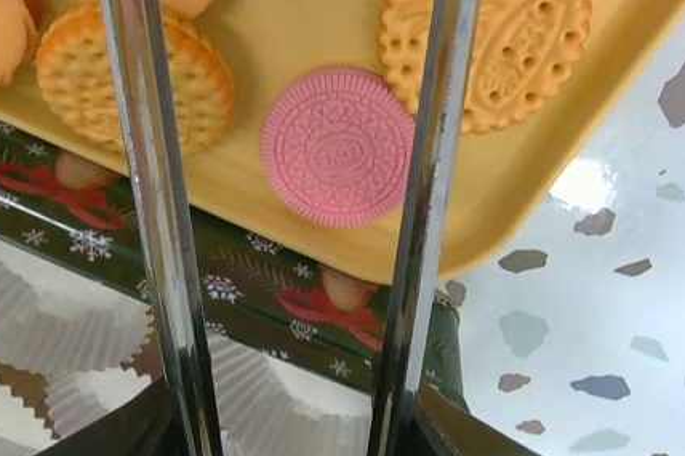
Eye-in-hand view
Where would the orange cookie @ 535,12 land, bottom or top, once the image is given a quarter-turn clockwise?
bottom
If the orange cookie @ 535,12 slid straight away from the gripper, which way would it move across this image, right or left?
right
